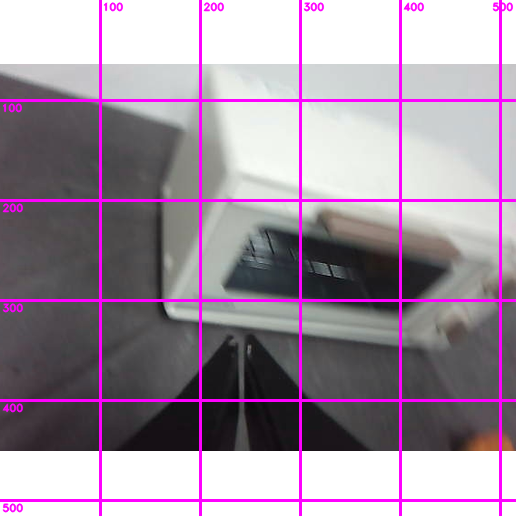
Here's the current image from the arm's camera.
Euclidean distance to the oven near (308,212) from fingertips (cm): 19.6
